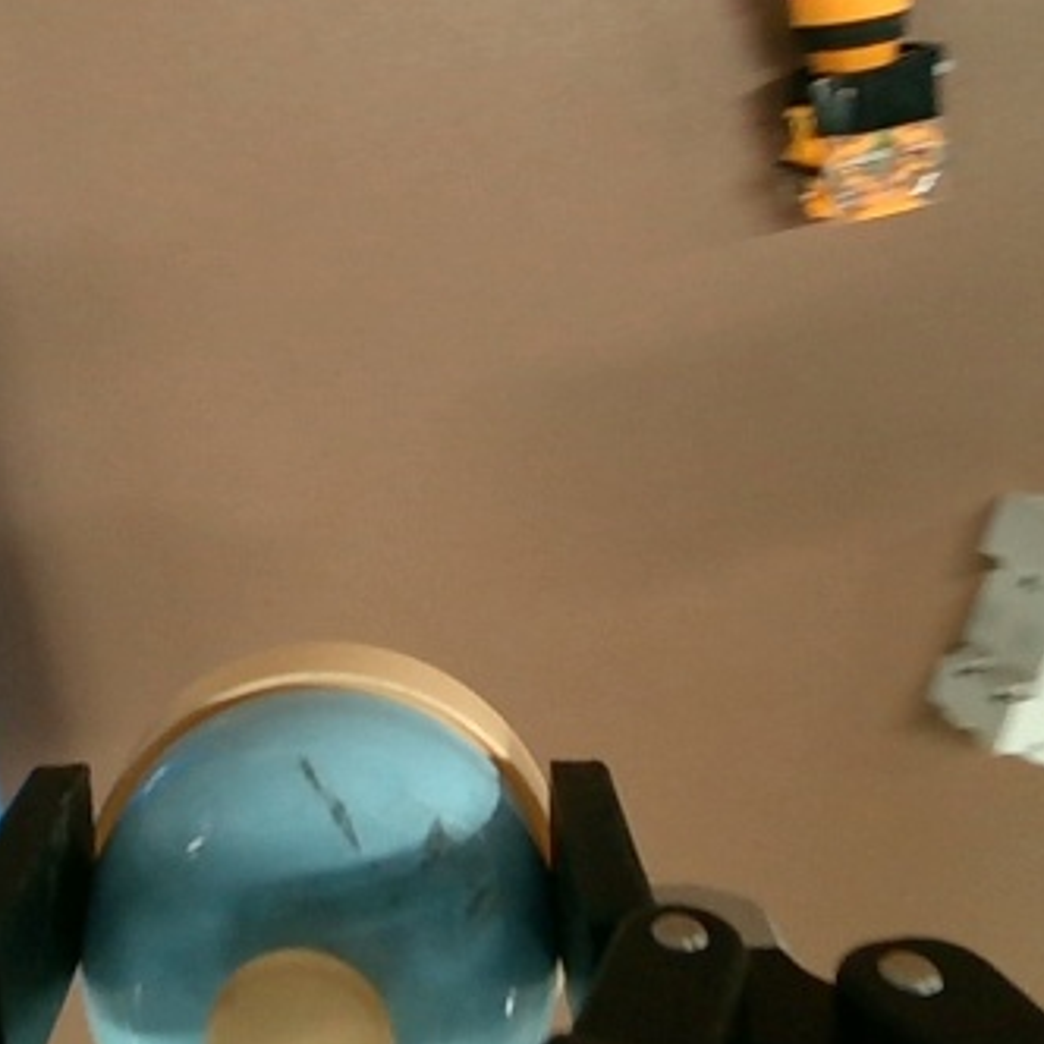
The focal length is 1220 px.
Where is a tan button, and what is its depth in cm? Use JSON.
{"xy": [303, 1042], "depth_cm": 12.6}
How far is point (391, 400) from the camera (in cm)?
34.1
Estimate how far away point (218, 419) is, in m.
0.33
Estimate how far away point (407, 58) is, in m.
0.32
